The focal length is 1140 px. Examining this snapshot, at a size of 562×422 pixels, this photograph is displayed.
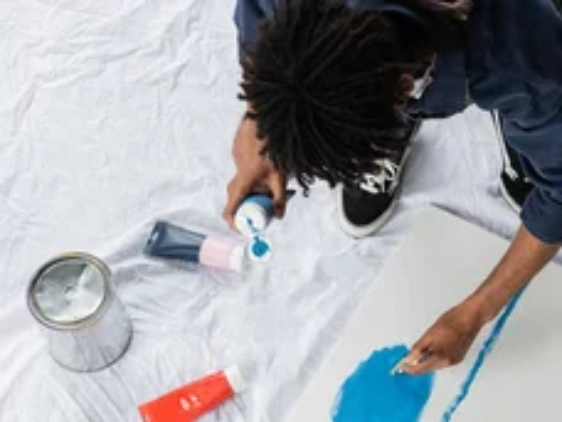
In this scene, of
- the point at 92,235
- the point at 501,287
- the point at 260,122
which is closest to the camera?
the point at 260,122

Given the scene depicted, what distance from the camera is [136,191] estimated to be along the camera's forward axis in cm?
166

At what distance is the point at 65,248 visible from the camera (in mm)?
1624

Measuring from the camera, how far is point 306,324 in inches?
60.2

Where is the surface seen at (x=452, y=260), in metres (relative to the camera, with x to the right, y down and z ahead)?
(0.23, 0.07, 1.53)

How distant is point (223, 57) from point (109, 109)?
0.19 meters

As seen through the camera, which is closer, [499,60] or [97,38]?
[499,60]

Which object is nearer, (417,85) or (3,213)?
(417,85)

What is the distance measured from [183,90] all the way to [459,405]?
654 millimetres

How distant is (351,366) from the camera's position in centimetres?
147

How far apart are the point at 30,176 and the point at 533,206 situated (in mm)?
783

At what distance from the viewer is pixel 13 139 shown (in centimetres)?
172

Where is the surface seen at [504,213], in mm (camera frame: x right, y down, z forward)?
(313, 3, 1577)

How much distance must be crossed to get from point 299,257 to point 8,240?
0.41 m

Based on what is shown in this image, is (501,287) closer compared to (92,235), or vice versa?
(501,287)

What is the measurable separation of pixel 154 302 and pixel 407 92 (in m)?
0.67

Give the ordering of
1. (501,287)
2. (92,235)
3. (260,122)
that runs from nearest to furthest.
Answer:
(260,122)
(501,287)
(92,235)

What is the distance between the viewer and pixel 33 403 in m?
1.50

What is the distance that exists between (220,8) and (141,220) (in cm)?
39

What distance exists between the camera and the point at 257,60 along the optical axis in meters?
0.95

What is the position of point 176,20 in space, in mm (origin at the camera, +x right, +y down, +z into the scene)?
(-163, -298, 1804)

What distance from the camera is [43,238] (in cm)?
163

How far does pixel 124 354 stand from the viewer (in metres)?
1.52
